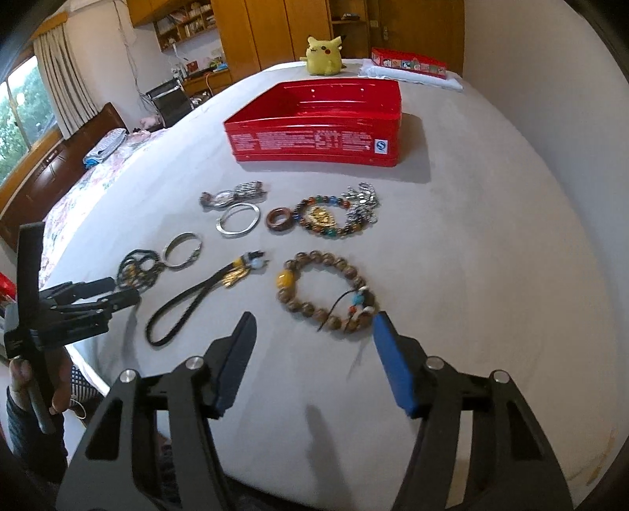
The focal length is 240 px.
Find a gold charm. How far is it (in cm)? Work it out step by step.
Location: (236, 274)
Endpoints: (222, 284), (247, 267)
Span in pixels = sqrt((247 - 222)**2 + (284 - 267)**2) = 30 px
Physical span ~ 2.8 cm
Depth = focal length * physical span / span in pixels = 240 * 2.8 / 30 = 22.4 cm
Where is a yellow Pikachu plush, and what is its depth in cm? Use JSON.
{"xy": [322, 57], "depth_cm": 59.5}
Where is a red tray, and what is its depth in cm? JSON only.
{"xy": [328, 119], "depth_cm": 25.4}
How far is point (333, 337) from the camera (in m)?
0.17
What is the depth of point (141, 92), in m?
1.84
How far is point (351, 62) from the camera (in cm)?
84.1
